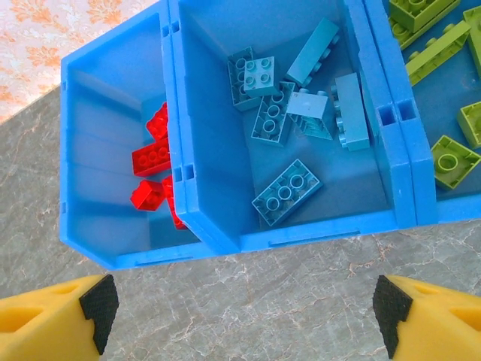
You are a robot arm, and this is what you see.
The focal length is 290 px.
How long is it, the longer light blue brick near [308, 63]?
0.065 m

What's the grasp width for the longer light blue brick near [308, 63]?
0.023 m

Say the depth of the square light blue brick near [311, 110].
0.240 m

